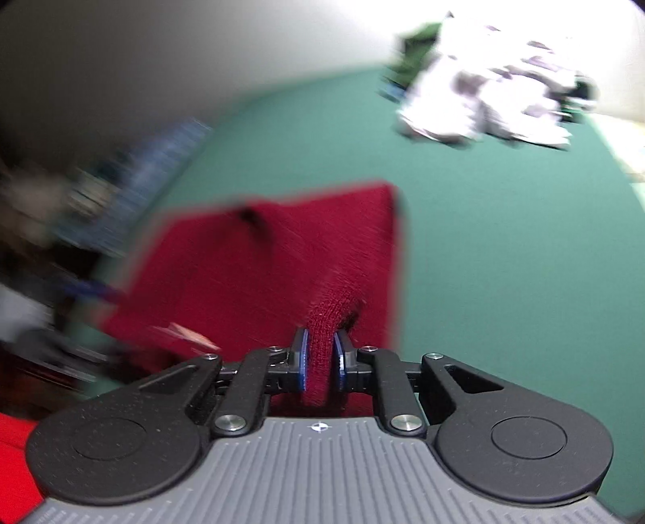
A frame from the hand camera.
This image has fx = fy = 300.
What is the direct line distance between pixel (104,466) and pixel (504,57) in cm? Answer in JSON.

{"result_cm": 46.8}

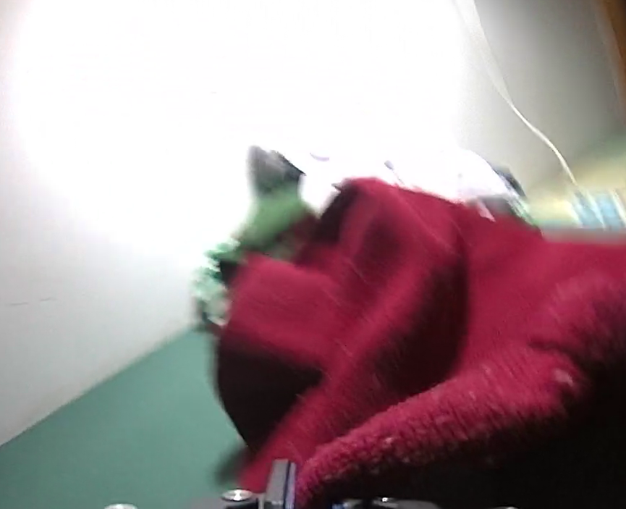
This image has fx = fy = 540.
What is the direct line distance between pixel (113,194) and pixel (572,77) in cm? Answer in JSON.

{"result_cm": 104.5}

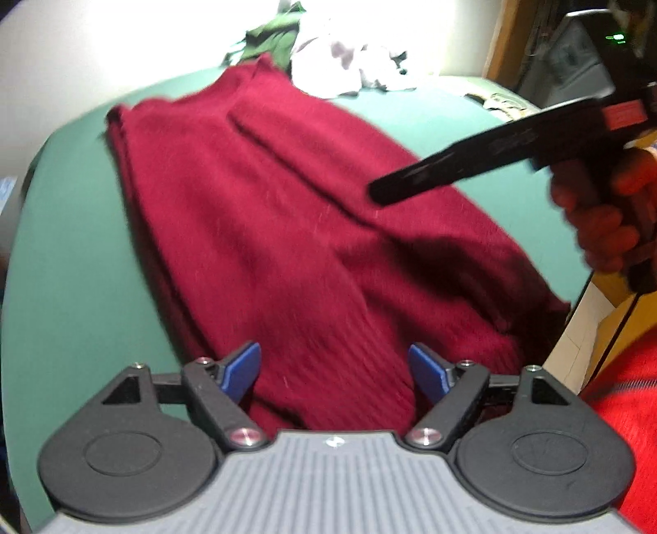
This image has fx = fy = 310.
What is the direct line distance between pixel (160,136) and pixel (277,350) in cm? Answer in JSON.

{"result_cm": 27.4}

